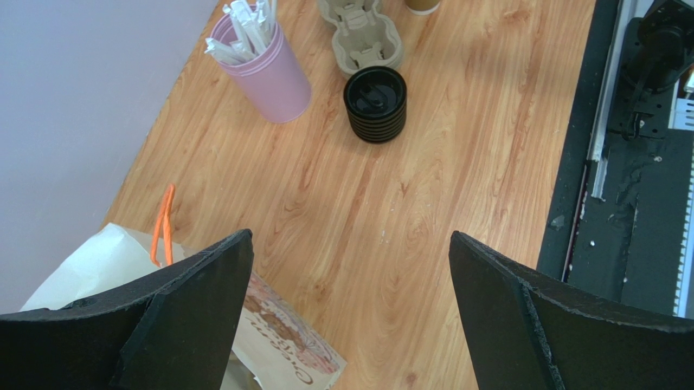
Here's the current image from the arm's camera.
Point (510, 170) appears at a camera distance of 51.6 centimeters.
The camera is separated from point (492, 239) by 49.2 centimeters.
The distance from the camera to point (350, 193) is 55.5 centimeters.
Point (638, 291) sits 43.4 centimeters from the camera.
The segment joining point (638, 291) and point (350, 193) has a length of 40.0 centimeters.
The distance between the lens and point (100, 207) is 61.9 centimeters.
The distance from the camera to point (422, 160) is 54.7 centimeters.
